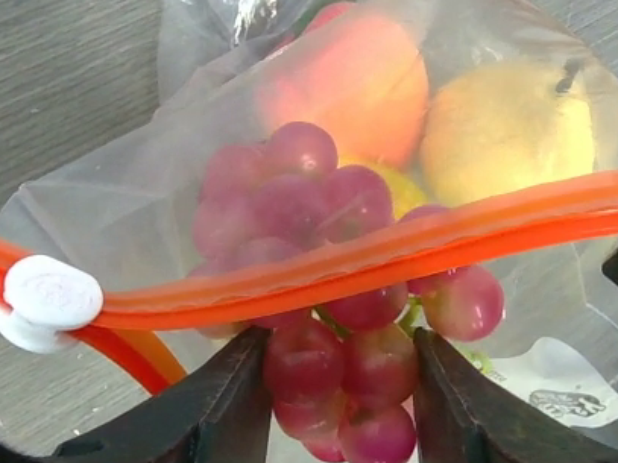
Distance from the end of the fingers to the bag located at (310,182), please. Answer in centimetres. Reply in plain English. About 4 cm from the bag located at (310,182).
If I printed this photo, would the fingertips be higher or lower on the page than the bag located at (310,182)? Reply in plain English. In the photo, the fingertips appear lower than the bag located at (310,182).
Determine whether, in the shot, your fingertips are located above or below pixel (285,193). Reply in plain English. The fingertips appear below pixel (285,193) in the shot.
